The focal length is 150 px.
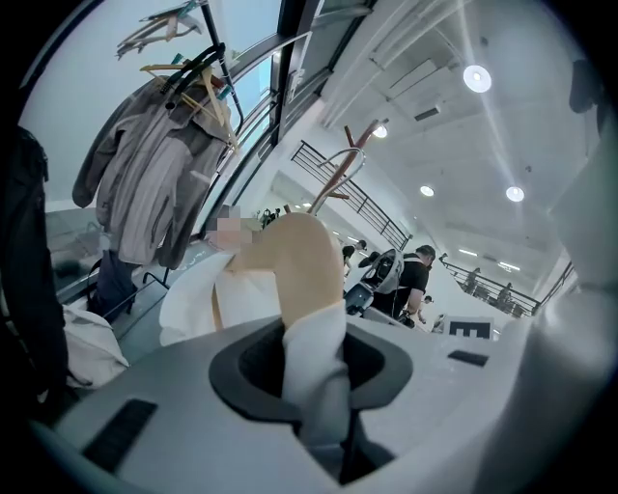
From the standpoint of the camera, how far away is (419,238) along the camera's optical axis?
6149 mm

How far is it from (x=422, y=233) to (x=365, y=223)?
11.514ft

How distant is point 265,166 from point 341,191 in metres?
2.845

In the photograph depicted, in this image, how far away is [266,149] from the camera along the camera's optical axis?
9.443 feet

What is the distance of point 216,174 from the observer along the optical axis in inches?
59.65

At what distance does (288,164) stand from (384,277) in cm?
440.3

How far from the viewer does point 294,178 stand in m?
4.405

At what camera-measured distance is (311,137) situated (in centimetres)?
419.4

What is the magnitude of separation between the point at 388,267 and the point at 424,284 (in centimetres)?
35.3

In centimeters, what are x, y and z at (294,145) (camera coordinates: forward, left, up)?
(374.2, 36.9, 290.3)

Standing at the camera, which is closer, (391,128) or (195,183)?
(195,183)

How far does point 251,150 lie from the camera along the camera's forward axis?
2109 millimetres

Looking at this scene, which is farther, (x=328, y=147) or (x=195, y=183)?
(x=328, y=147)

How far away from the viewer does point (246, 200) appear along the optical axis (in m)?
3.229

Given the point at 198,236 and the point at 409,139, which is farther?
the point at 409,139

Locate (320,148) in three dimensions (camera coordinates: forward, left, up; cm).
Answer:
(434.7, -41.3, 325.0)

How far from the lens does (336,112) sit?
3385 mm

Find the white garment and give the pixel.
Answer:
(188, 303)
